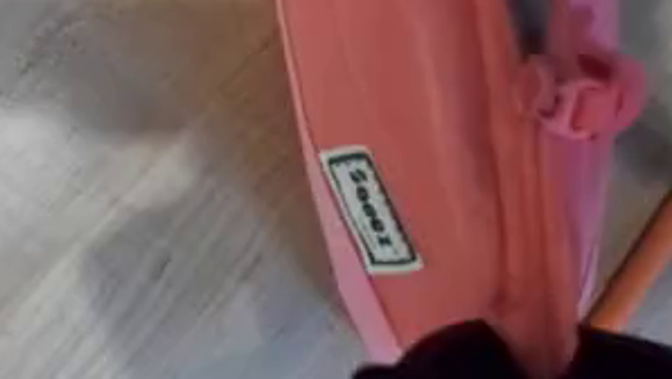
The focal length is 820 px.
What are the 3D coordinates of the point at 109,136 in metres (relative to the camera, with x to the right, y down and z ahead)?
(-0.064, -0.015, 0.234)

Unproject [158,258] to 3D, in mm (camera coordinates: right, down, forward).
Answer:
(-52, 20, 239)

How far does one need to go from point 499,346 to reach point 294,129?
0.104 m

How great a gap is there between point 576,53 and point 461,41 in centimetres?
2.4

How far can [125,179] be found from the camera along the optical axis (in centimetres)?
23.6

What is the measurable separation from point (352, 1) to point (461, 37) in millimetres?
28

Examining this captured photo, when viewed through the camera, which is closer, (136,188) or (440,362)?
(440,362)

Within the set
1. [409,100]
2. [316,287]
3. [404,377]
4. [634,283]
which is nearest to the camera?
[404,377]

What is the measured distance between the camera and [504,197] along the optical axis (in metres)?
0.172

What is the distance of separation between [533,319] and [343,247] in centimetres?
5.5

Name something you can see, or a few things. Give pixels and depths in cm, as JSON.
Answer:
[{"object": "fabric", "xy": [438, 127], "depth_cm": 17.6}]

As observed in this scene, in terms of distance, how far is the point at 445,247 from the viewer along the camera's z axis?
18.2 cm

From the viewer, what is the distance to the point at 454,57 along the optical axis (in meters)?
0.172

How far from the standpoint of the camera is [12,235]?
228 millimetres

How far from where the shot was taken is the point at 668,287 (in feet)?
0.933

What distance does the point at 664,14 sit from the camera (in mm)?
279

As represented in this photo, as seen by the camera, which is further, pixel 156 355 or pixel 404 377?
pixel 156 355

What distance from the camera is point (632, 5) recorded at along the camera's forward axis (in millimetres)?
276
